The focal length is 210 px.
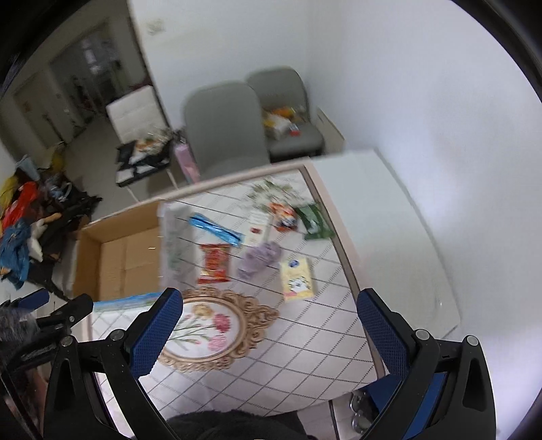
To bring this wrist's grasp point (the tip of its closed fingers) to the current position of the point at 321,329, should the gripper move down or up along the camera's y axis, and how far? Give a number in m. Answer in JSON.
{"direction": "down", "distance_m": 0.196}

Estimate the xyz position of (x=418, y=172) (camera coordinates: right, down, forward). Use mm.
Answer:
(485, -184, 529)

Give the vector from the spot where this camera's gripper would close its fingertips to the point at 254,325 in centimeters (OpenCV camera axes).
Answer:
(-3.4, 18.8, 32.0)

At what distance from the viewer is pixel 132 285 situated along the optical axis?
493 millimetres

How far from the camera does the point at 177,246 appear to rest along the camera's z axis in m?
0.546

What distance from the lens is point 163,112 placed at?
118.1 cm

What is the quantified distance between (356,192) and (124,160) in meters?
1.448

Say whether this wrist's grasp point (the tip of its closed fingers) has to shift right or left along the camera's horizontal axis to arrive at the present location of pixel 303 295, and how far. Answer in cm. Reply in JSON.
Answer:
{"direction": "right", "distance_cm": 8.3}

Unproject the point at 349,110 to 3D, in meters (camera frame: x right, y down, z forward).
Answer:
(0.380, -0.561, 0.812)

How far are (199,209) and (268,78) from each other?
3.325 feet

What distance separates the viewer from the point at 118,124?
1085 millimetres

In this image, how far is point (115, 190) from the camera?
1.635 metres

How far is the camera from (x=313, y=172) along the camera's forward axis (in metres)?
0.648

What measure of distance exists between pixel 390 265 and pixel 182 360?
596 millimetres

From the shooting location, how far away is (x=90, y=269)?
1.514 feet

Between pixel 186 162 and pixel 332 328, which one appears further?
pixel 186 162

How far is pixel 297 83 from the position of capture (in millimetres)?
1096

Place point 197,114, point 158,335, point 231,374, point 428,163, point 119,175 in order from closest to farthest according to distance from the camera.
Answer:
point 158,335 < point 231,374 < point 428,163 < point 197,114 < point 119,175

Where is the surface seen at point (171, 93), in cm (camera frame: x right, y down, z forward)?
(-61.4, -86.6, 101.4)

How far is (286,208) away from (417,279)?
43.6cm

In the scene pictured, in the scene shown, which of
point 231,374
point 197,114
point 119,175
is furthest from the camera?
point 119,175

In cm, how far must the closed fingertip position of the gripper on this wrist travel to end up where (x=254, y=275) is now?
38.7

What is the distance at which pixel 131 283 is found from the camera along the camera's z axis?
0.495 meters

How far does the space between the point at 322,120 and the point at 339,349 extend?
118.2cm

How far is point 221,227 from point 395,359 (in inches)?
21.38

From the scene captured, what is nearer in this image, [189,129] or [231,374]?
[231,374]
